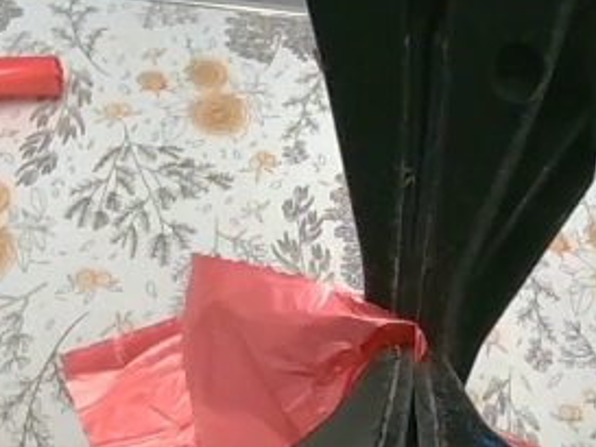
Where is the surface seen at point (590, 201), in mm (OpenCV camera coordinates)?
(208, -16, 589)

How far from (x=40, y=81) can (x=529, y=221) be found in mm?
490

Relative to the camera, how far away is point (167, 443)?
0.468 meters

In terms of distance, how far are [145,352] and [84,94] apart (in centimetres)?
21.0

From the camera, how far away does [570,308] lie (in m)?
0.534

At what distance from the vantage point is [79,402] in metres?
0.480

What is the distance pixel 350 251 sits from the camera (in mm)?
553

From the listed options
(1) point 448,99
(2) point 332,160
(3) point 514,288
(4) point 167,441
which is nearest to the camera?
(1) point 448,99

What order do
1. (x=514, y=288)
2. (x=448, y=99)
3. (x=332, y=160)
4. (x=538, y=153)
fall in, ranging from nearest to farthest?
(x=448, y=99) → (x=538, y=153) → (x=514, y=288) → (x=332, y=160)

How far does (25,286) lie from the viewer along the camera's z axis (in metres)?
0.524

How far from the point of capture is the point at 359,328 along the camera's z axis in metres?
0.152

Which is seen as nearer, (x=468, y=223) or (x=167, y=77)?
(x=468, y=223)

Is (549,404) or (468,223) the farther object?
(549,404)

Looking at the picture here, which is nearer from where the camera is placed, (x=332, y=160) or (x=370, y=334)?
(x=370, y=334)

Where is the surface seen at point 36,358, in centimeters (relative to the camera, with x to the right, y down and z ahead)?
(-14.3, 7.6, 49.6)

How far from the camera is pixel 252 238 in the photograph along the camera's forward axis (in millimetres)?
554

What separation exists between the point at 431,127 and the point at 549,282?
43.0 cm

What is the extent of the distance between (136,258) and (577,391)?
11.03 inches

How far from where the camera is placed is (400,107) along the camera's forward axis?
143 mm

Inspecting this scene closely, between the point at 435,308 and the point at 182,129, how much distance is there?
47.3 cm

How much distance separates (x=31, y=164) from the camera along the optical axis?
581 millimetres

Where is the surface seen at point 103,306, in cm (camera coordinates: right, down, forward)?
(-11.2, 4.9, 51.9)
